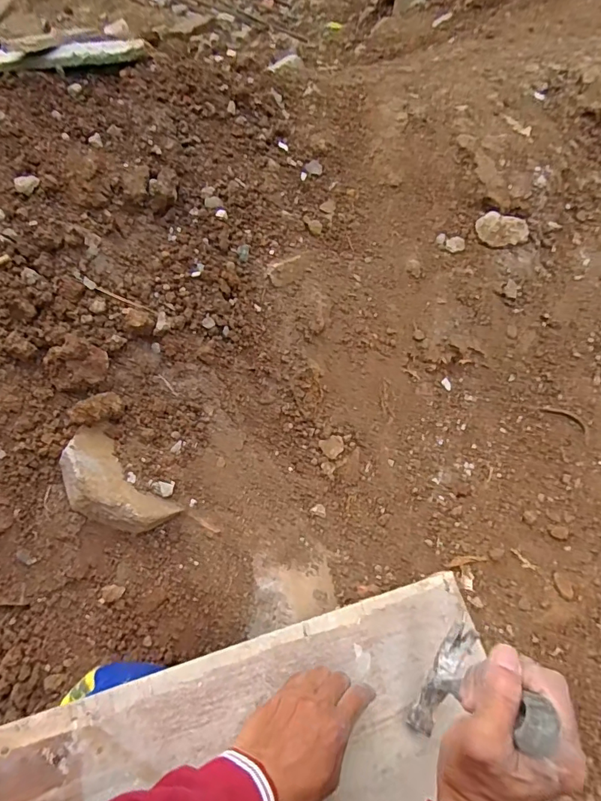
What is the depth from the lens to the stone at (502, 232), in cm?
68.8
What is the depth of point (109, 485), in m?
0.51
